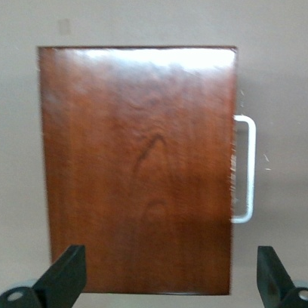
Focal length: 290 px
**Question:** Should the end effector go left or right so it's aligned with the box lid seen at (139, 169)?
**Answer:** left

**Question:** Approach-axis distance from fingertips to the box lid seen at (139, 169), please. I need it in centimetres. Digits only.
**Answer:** 22.8

